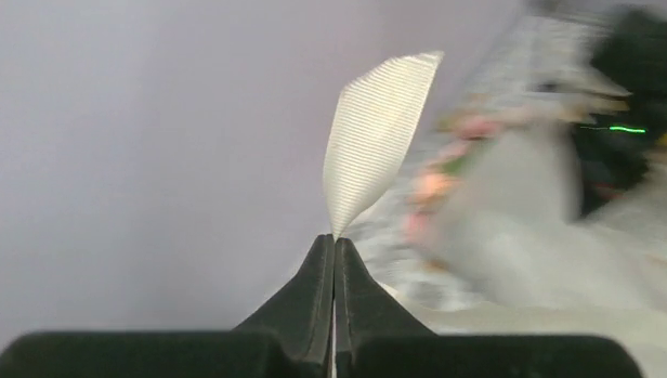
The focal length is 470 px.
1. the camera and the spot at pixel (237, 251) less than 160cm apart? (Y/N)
Y
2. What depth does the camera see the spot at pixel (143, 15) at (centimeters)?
approx. 50.5cm
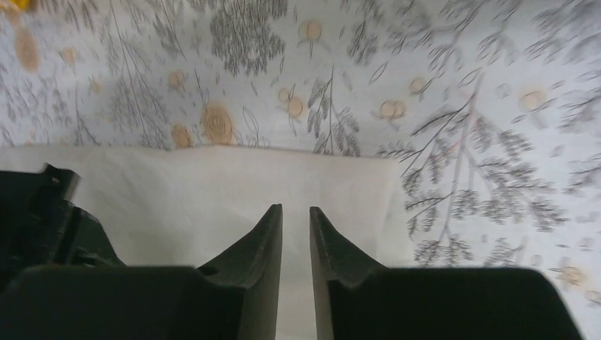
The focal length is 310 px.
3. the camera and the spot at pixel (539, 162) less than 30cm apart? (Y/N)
Y
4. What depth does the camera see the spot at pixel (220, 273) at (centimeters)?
approx. 7.0cm
